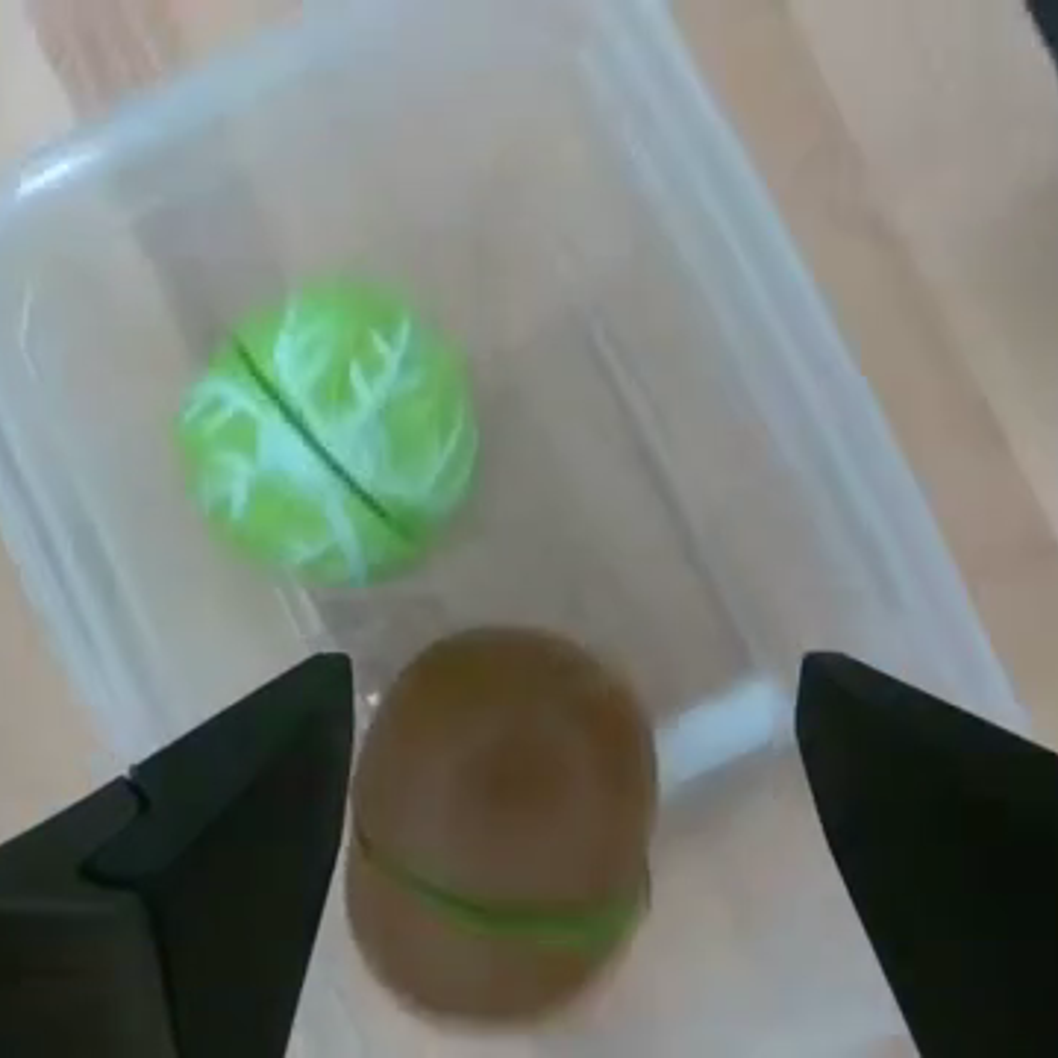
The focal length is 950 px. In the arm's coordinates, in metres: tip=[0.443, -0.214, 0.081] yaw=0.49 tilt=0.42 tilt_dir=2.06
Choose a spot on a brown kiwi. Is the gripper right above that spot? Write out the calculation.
Brown kiwi: pixel (498, 818)
Spot straight below the gripper: (551, 663)
Gap right in the image: about -0.011 m
Gap up in the image: about -0.020 m
Image right, in the arm's axes = (cos(yaw), sin(yaw)) = (cos(0.49), sin(0.49)) = (0.882, 0.471)
Image up, in the arm's axes = (-sin(yaw), cos(yaw)) = (-0.471, 0.882)
Move = gap right * image right + gap up * image up = -0.011 * (0.882, 0.471) + (-0.020) * (-0.471, 0.882) = (0.000, -0.023) m
Target = tip + move = (0.443, -0.214) + (0.000, -0.023) = (0.443, -0.237) m
Distance to move = sqrt(0.000^2 + (-0.023)^2) = 0.023 m
Lined up (within 0.02 m)? 0.023 >= 0.02, so no
